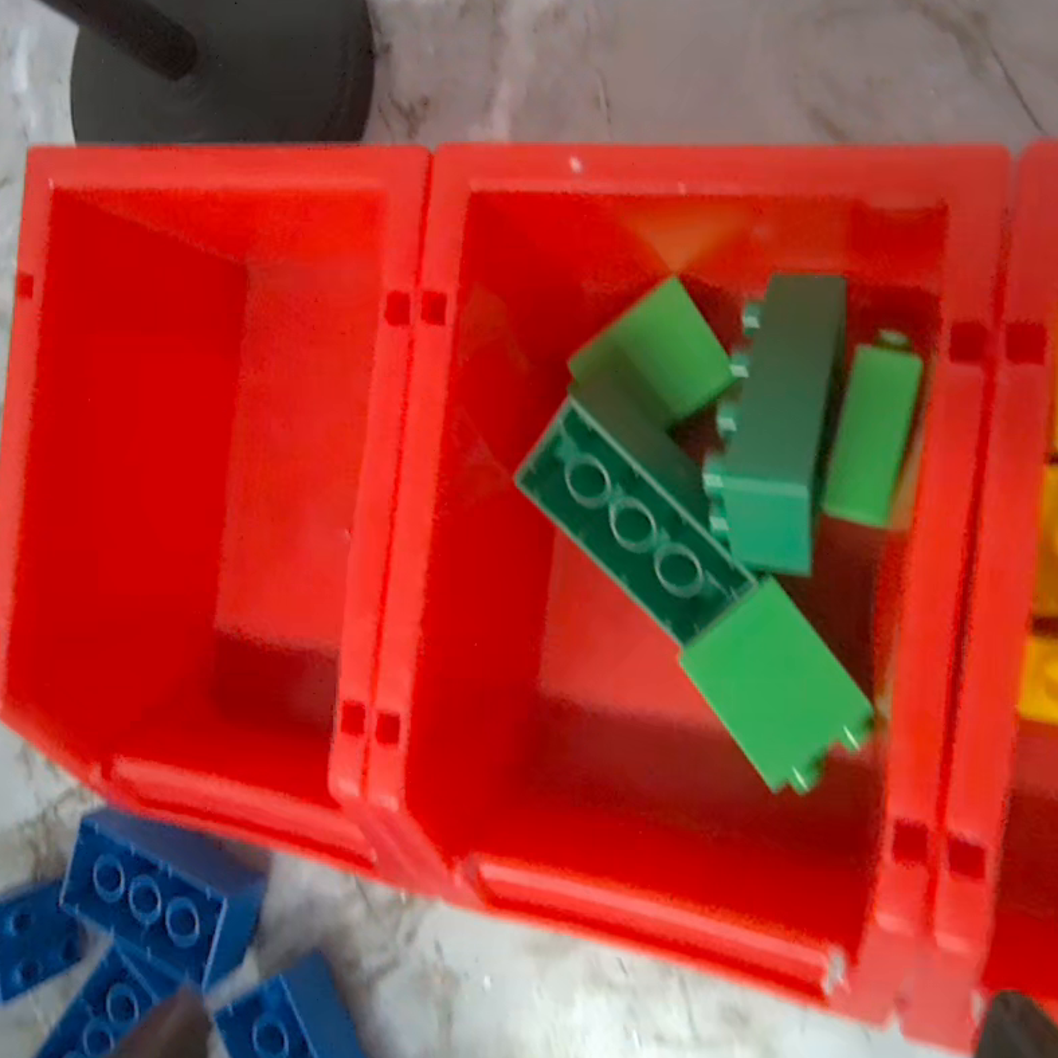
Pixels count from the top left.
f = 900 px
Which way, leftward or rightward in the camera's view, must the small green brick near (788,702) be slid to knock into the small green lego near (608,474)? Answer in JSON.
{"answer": "leftward"}
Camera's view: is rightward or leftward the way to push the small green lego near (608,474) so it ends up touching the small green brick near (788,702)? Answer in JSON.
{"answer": "rightward"}
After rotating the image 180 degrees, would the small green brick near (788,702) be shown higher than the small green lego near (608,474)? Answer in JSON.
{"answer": "yes"}
